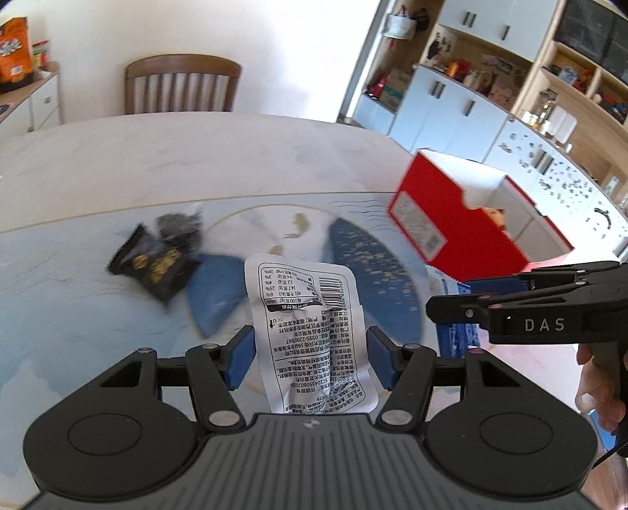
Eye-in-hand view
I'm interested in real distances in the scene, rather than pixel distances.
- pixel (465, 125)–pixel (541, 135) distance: 0.642 metres
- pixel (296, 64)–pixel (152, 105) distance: 0.627 metres
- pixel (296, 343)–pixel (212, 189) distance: 0.265 metres
